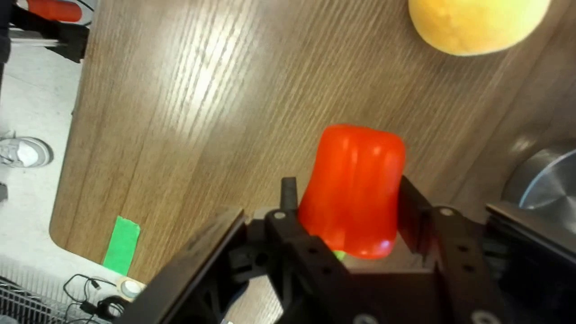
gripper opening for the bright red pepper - 41 millimetres.
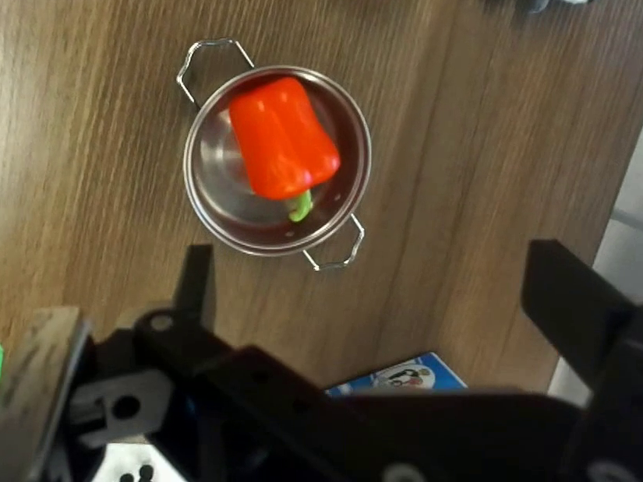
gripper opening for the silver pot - 99 millimetres.
